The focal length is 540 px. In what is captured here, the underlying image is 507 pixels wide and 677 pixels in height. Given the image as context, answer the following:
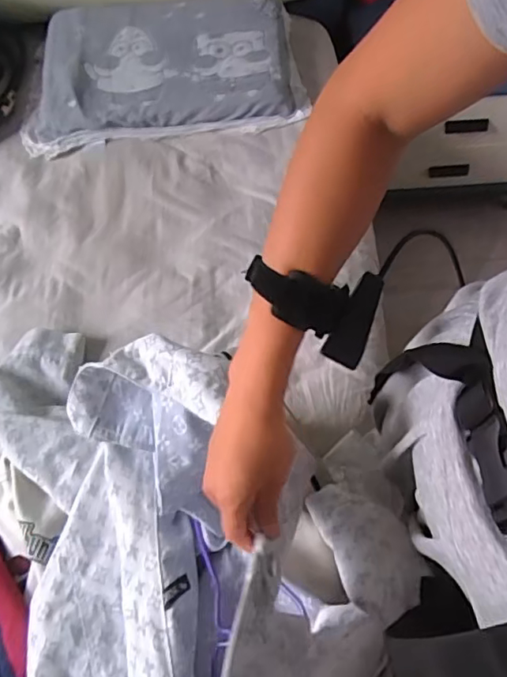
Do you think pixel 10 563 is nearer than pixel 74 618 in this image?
No

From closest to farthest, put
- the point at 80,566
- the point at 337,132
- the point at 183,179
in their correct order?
the point at 337,132 < the point at 80,566 < the point at 183,179

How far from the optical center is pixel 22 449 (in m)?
0.728

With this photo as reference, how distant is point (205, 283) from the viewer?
3.062 ft

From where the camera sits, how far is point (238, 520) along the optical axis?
1.345 ft

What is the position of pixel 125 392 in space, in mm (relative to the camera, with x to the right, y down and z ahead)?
(-144, 59, 627)

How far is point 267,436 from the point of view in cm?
39.7

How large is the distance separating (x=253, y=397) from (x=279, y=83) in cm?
84.3

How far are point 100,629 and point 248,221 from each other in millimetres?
633

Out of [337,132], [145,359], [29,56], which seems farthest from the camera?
[29,56]

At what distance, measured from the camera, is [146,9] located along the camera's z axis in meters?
1.072

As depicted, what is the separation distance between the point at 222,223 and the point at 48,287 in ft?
1.062

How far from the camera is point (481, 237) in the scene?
1.504 m

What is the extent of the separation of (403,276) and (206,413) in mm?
1139

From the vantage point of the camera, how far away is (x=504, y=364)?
0.922 ft

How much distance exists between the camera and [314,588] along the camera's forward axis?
598 mm

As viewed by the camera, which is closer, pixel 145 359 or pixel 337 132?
pixel 337 132

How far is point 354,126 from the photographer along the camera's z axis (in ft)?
1.034

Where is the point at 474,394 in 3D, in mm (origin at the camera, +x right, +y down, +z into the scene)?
(131, 33, 319)

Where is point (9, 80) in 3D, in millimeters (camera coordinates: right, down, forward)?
(-575, -610, 1244)

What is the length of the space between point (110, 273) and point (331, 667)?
734 mm

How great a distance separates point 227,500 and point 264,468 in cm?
3.4

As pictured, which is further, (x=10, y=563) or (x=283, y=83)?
(x=283, y=83)
